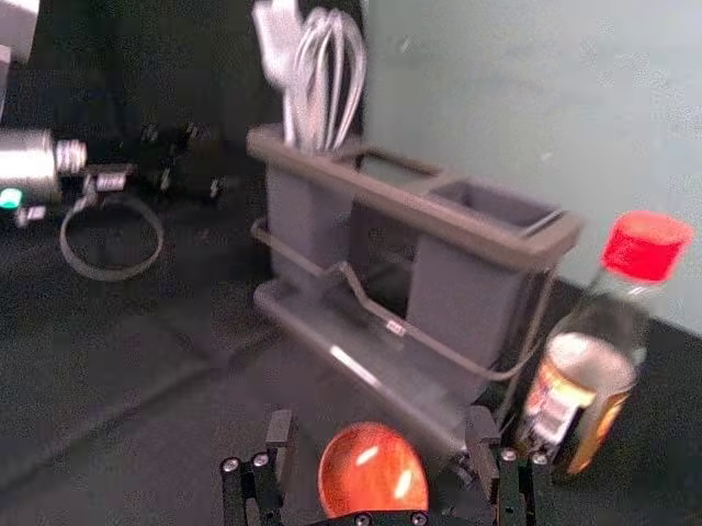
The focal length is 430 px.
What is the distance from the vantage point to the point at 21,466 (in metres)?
0.266

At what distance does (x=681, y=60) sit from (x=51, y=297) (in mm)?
805

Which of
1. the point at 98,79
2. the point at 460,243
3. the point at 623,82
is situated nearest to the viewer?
the point at 460,243

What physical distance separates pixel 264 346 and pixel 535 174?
23.92 inches

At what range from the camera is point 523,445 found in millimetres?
269

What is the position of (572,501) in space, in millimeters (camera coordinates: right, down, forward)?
(136, 145, 261)

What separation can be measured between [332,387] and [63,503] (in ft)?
0.583

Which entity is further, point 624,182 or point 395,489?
point 624,182

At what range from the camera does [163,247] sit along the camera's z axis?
1.601ft

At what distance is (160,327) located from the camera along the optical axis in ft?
1.229

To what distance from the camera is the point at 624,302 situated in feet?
0.680

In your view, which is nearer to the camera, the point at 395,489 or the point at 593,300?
the point at 593,300

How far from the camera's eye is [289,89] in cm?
30.3

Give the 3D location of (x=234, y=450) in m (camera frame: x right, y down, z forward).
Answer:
(-0.075, 0.122, 0.279)

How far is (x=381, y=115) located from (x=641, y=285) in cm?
81.3

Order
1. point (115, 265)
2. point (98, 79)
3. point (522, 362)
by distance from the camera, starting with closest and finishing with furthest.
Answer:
point (522, 362) < point (115, 265) < point (98, 79)

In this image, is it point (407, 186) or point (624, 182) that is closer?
point (407, 186)

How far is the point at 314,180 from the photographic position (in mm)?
302

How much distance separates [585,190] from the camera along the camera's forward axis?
2.336ft

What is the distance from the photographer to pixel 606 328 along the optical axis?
216 mm

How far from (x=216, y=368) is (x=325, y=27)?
257 millimetres

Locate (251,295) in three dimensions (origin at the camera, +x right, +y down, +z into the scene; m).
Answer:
(-0.096, 0.031, 0.423)

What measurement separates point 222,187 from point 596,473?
371 mm
